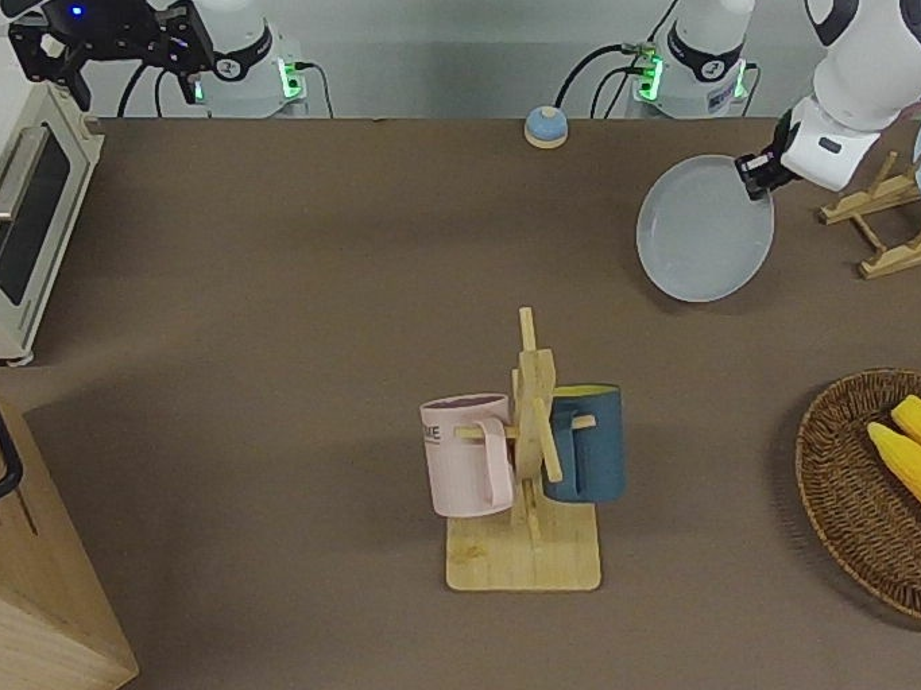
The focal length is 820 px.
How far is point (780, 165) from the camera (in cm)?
90.6
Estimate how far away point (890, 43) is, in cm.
69.1
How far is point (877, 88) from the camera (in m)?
0.73
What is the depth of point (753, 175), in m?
0.93
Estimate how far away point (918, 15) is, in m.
0.68
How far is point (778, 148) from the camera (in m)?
0.88
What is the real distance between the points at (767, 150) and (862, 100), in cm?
15.8
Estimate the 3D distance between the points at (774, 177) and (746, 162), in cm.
4.2
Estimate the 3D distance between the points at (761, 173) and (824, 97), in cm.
19.1
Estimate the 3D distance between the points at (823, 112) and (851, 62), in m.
0.07
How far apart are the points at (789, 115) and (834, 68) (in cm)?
9.6
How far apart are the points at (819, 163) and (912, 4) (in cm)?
16.7
